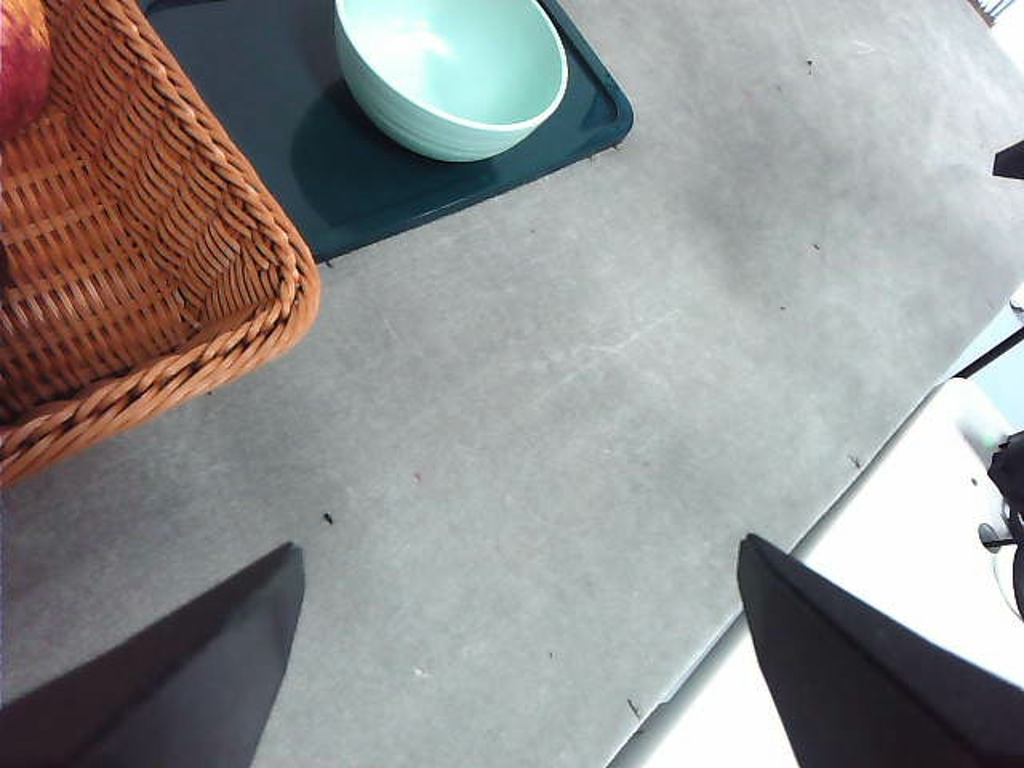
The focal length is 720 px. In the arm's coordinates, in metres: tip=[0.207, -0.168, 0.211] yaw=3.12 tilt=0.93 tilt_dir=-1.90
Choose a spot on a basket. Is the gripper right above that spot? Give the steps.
Basket: pixel (143, 271)
Going straight down, the gripper lands at: (342, 690)
Gap right in the image ≈ -0.102 m
Gap up in the image ≈ 0.154 m
Image right, in the arm's axes = (cos(yaw), sin(yaw)) = (cos(3.12), sin(3.12)) = (-1.000, 0.022)
Image up, in the arm's axes = (-sin(yaw), cos(yaw)) = (-0.022, -1.000)
Move = gap right * image right + gap up * image up = -0.102 * (-1.000, 0.022) + 0.154 * (-0.022, -1.000) = (0.099, -0.156) m
New position = tip + move = (0.207, -0.168) + (0.099, -0.156) = (0.306, -0.324) m
Distance to move = sqrt(0.099^2 + (-0.156)^2) = 0.185 m
Lined up (within 0.02 m)? 0.185 >= 0.02, so no
